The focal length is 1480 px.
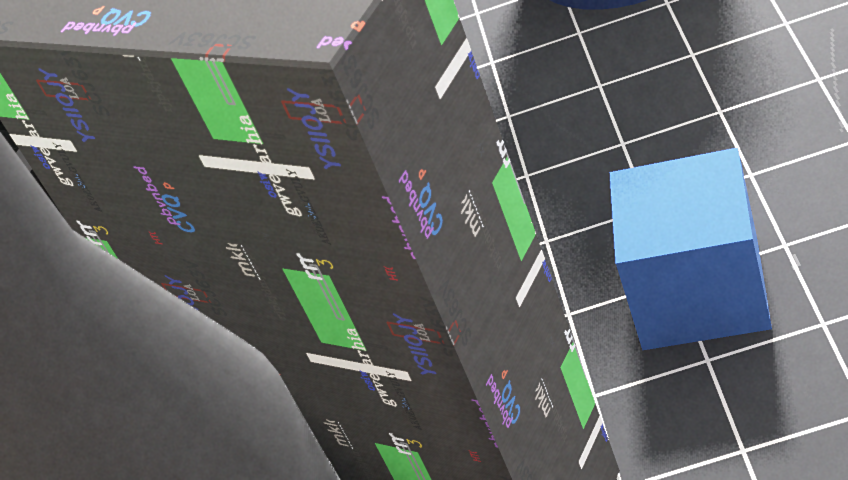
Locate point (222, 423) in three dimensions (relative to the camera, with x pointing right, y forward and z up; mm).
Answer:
(-28, 202, -25)

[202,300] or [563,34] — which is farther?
[563,34]

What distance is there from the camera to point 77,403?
7.34 inches

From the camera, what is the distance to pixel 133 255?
0.31 metres

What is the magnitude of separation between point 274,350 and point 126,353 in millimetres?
123

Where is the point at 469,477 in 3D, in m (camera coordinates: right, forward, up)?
(0.010, 0.318, -0.051)

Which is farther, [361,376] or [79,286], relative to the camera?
[361,376]

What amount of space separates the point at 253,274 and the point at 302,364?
28 millimetres

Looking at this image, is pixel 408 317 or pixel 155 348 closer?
pixel 155 348

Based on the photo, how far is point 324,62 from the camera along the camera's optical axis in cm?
23.7

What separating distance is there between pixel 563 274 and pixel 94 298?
0.787 ft

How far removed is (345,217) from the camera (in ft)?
0.87

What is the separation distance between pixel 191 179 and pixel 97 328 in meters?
0.09

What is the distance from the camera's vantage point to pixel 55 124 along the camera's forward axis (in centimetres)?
28.5

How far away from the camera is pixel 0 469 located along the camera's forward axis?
0.609 feet

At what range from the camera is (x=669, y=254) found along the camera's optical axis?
36.2 centimetres

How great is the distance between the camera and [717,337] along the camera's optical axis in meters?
0.38
